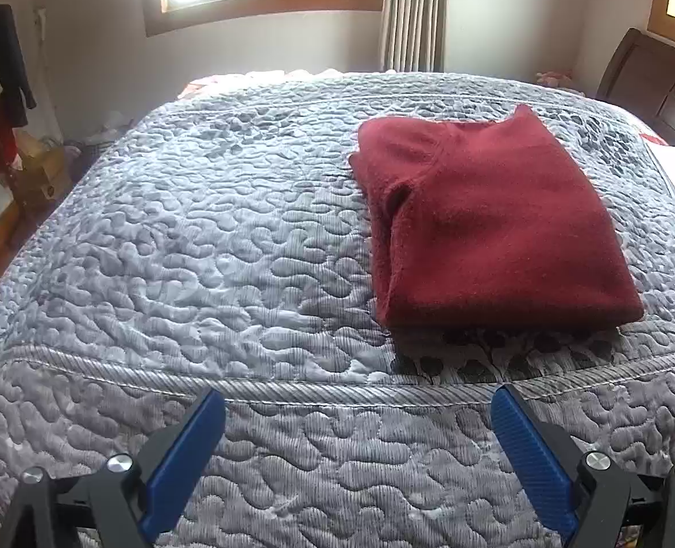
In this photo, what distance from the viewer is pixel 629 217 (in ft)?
1.11

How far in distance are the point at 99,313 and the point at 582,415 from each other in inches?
14.86

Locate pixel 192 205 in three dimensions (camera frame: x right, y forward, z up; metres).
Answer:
(-0.151, 0.341, 0.072)

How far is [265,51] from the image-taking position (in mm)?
1715

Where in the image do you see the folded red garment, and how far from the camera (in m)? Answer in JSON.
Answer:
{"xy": [496, 221], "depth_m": 0.239}

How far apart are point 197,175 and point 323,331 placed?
0.26m

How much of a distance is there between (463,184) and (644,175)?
465mm

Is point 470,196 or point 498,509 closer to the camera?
point 498,509

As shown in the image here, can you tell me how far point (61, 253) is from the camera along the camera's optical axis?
276 millimetres

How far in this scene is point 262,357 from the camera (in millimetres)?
239

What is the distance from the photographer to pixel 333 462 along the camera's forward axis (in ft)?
0.64

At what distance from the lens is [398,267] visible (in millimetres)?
225

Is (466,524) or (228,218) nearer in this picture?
(466,524)

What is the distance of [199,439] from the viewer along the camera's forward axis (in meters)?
0.10

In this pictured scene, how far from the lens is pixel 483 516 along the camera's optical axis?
0.521 feet

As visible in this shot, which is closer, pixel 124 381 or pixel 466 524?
pixel 466 524

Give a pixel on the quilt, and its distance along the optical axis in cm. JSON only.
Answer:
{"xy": [197, 267], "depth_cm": 28.4}

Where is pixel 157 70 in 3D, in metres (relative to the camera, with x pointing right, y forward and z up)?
(-1.141, 1.740, 1.282)

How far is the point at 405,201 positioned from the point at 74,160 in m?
2.57
